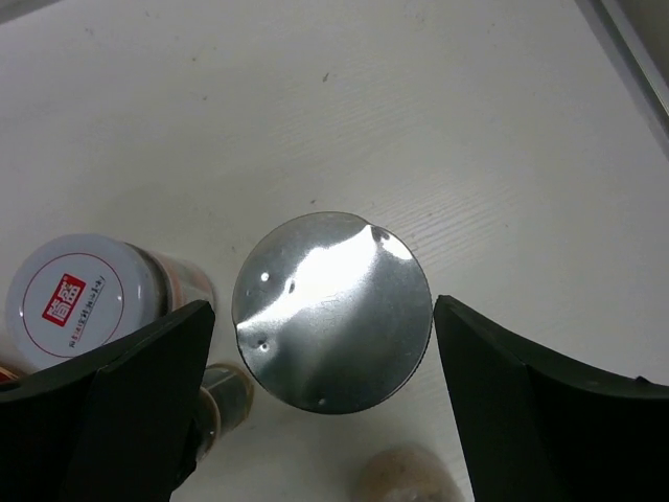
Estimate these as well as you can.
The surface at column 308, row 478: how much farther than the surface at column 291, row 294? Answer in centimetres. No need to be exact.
Looks like 13 centimeters.
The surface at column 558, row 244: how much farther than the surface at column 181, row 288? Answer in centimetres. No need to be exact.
Looks like 5 centimeters.
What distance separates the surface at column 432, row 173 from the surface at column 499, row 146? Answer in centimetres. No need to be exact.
I get 5 centimeters.
